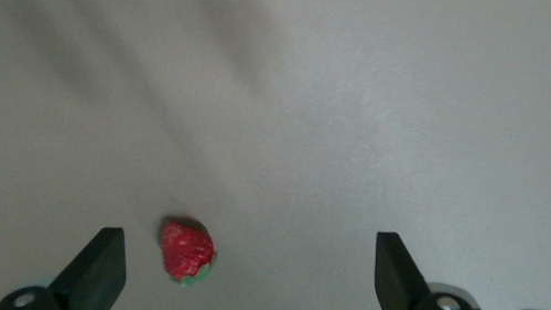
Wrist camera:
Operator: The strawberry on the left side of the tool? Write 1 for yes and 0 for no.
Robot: 1
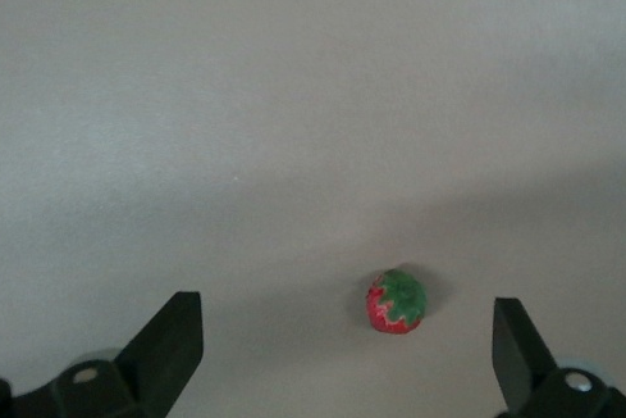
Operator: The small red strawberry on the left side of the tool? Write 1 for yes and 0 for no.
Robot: 0
